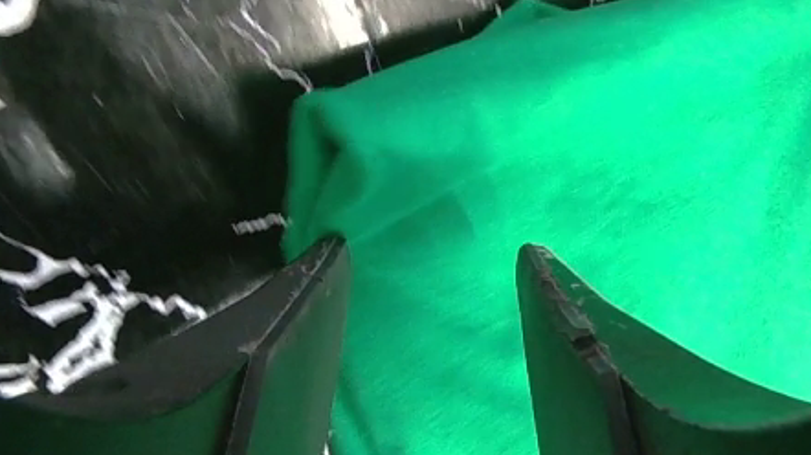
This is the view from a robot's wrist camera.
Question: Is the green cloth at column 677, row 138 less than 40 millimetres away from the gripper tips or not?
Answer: No

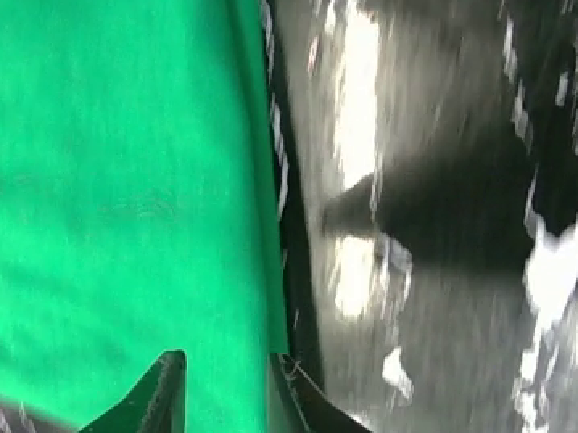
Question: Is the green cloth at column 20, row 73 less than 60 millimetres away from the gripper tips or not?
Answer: No

